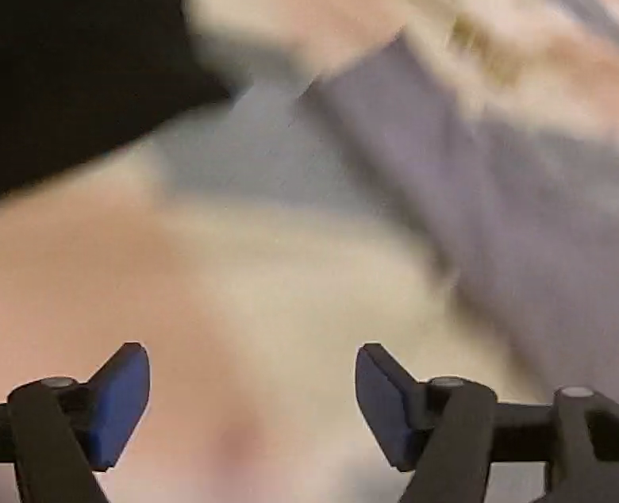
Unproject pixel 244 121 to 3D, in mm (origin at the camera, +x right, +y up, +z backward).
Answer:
(-34, 70, -312)

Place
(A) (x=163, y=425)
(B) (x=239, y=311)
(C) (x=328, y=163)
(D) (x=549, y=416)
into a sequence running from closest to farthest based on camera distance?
(D) (x=549, y=416) < (A) (x=163, y=425) < (B) (x=239, y=311) < (C) (x=328, y=163)

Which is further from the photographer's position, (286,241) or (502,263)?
(502,263)

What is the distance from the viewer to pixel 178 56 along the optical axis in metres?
0.307

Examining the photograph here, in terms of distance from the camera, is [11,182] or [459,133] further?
[459,133]

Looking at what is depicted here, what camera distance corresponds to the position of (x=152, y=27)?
306mm

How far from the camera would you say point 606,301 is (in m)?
0.342

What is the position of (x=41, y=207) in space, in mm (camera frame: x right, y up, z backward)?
(-123, 19, -254)

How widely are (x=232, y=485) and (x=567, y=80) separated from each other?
0.409m

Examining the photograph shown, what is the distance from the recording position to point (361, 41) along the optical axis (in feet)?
1.276

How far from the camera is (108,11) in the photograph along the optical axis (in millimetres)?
295

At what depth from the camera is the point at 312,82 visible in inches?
14.00

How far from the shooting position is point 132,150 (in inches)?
10.94

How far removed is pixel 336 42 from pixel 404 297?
0.592 feet

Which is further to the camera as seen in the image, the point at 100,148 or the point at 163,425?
the point at 100,148

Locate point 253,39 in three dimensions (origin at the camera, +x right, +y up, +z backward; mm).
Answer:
(-33, 130, -346)

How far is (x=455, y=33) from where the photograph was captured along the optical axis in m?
0.445

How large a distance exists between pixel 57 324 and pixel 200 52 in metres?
0.173

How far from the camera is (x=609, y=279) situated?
13.94 inches

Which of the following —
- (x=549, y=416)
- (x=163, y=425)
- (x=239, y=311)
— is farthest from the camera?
(x=239, y=311)

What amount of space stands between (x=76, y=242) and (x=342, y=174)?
0.147 metres

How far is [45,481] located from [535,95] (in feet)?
1.482

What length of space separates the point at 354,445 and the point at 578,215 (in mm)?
233
